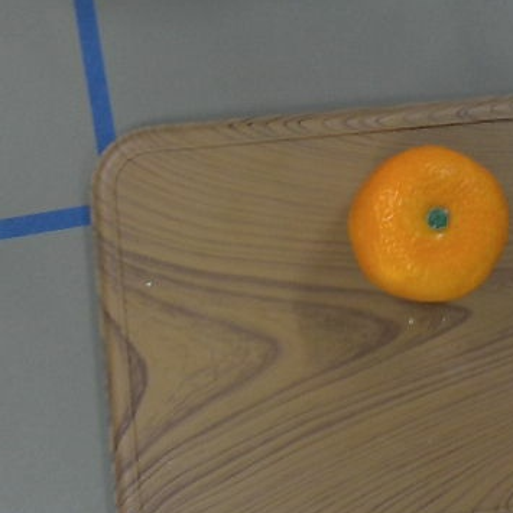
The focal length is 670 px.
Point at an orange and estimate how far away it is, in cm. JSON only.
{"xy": [428, 214], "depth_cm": 28.6}
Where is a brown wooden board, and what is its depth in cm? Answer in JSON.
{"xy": [302, 412], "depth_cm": 32.8}
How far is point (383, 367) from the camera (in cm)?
33.1
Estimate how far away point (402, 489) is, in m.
0.33
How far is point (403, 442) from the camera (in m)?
0.33
